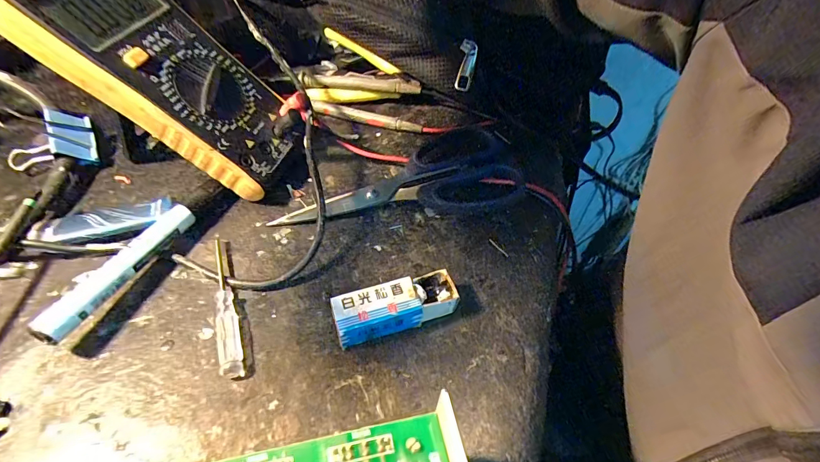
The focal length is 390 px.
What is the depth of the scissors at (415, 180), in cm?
28.8
